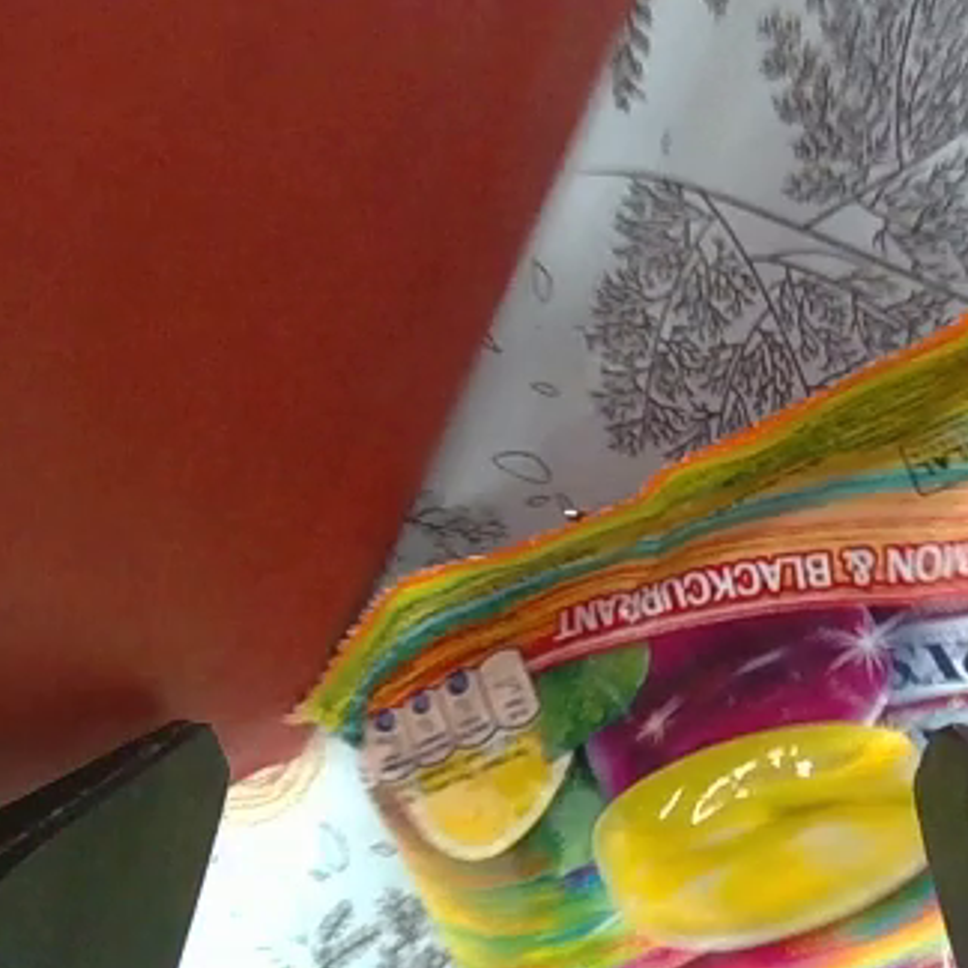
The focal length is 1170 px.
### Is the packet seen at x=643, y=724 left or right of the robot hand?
Right.

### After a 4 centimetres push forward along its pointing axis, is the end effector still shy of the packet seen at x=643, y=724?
No.

